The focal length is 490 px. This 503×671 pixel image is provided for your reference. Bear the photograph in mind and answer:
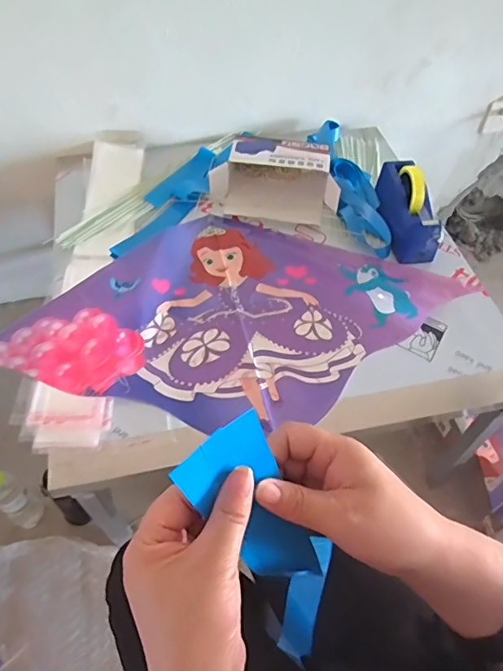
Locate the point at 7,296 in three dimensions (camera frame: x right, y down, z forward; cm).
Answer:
(-67.9, -11.0, 137.0)

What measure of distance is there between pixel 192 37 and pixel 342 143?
402 mm

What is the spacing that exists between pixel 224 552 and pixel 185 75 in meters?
1.097

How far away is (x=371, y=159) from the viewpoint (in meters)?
1.152

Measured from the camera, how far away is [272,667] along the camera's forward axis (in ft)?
1.838

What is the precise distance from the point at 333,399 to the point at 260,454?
497 millimetres

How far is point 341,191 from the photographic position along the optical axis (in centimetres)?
100.2

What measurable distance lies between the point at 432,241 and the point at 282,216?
30.3 cm

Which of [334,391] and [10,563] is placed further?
[10,563]

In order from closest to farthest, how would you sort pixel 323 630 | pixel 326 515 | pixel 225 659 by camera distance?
pixel 225 659
pixel 326 515
pixel 323 630

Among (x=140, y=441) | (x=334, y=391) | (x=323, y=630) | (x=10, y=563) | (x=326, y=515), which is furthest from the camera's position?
(x=10, y=563)

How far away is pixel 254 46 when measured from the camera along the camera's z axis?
110.2 centimetres

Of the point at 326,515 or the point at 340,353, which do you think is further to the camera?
the point at 340,353

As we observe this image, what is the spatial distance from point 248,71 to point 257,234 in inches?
17.48

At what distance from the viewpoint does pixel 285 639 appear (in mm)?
564

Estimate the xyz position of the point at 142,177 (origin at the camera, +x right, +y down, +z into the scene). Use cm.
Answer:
(-23.3, -34.0, 105.5)

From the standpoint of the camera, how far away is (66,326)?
80.7 centimetres

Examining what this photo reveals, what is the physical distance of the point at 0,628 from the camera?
36.86 inches

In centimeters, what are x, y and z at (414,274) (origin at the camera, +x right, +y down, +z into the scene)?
(30.3, -11.3, 91.4)

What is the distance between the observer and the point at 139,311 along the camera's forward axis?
85.4cm

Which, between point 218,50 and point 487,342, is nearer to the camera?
point 487,342

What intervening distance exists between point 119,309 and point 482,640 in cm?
68.7

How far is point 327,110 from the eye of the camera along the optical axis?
47.34 inches
